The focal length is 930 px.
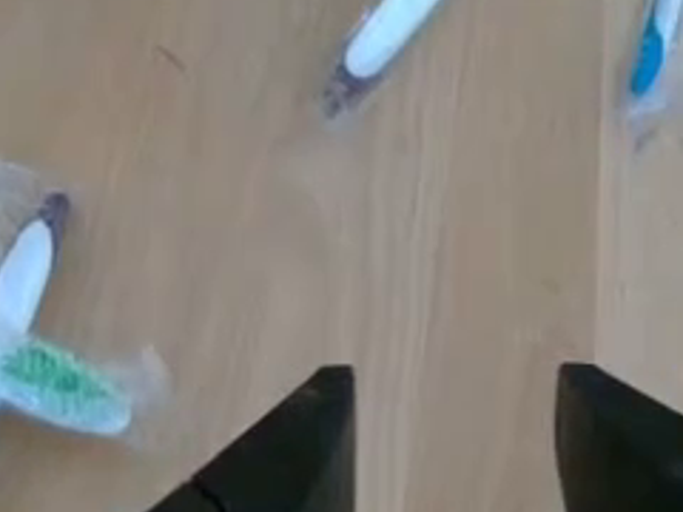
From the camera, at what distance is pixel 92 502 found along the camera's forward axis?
206mm

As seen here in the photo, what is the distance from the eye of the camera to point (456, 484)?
22.5 cm

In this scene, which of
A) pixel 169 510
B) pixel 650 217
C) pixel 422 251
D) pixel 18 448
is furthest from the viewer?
pixel 650 217

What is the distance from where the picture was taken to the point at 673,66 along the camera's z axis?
0.303m

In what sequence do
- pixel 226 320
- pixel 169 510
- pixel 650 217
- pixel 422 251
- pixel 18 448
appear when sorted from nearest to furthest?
pixel 169 510 → pixel 18 448 → pixel 226 320 → pixel 422 251 → pixel 650 217

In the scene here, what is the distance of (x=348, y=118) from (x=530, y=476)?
0.366 ft

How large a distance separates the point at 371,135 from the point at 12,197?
9.9cm

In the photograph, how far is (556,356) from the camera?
0.246 meters

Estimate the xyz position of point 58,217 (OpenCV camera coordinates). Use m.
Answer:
(-0.070, -0.010, 0.229)

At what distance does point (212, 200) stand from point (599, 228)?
0.370 ft

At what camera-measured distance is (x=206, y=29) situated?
0.880 feet

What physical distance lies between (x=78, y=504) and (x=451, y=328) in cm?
10.2

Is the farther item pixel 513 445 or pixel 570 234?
pixel 570 234

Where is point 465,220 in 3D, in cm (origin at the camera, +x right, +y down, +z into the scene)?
(3.5, -1.0, 25.9)

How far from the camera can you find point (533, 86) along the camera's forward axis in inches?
11.25

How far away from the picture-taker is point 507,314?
24.9cm

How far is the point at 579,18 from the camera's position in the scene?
30.3 cm

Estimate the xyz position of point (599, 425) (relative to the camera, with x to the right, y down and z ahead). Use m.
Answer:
(0.025, 0.016, 0.087)

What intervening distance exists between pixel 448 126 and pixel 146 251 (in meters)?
0.097

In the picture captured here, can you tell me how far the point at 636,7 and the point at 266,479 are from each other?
28.1cm

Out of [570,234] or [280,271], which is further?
[570,234]

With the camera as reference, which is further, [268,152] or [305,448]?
[268,152]

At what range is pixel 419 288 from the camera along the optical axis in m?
0.247
